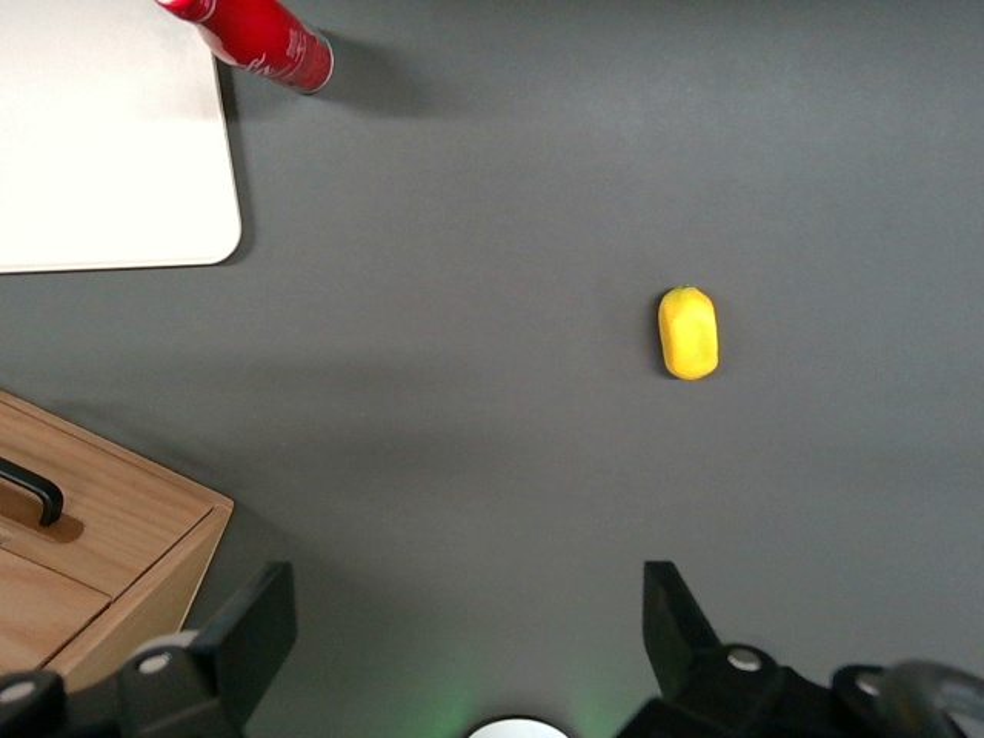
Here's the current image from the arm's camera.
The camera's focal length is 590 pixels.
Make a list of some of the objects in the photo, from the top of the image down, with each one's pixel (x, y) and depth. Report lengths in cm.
1. red spray can: [262, 37]; 37.3 cm
2. white board: [114, 145]; 50.6 cm
3. yellow toy corn: [686, 315]; 48.6 cm
4. wooden drawer box: [129, 549]; 47.9 cm

